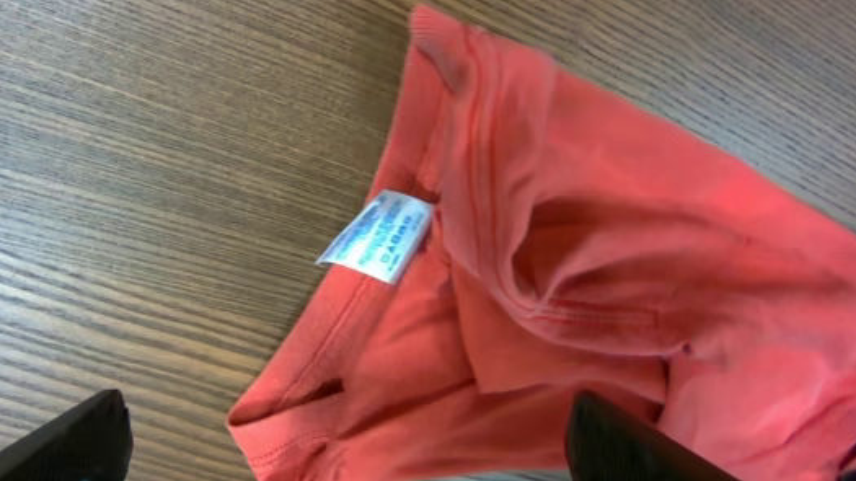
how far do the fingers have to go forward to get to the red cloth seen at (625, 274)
About 9.8 centimeters.
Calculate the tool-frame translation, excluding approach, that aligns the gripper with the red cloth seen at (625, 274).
You'd move 10.2 centimeters right and 2.9 centimeters down.
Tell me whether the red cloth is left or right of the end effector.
Right, as far as I can tell.
